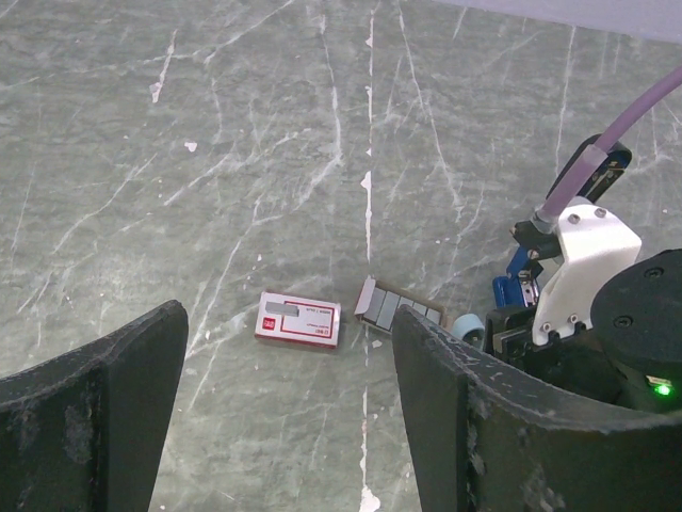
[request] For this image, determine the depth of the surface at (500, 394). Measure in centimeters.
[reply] 8.0 cm.
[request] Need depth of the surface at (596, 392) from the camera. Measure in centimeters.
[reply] 24.2 cm.
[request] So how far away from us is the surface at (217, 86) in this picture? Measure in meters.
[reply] 0.481 m.
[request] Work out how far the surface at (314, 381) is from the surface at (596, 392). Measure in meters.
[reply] 0.210 m.
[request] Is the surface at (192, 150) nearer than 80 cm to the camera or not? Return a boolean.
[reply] True
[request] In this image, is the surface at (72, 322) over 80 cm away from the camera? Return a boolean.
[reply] False
